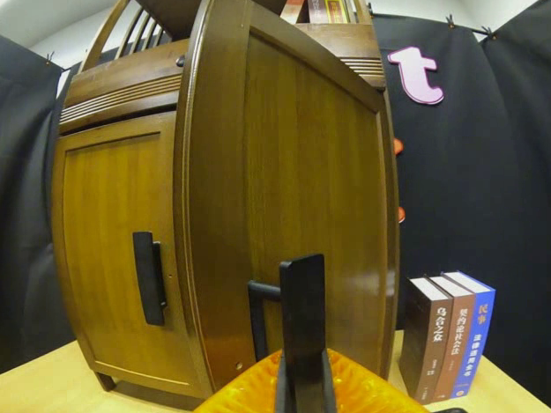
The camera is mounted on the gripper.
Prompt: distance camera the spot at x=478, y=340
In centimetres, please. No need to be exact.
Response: 34 centimetres

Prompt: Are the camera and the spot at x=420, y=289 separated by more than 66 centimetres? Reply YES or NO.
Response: NO

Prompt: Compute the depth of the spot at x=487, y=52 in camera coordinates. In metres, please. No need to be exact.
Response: 0.79 metres

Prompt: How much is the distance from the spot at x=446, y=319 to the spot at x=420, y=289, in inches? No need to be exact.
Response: 4 inches

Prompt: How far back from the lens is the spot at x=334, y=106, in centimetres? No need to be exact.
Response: 27 centimetres

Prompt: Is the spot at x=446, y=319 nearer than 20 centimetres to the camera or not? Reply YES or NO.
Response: NO

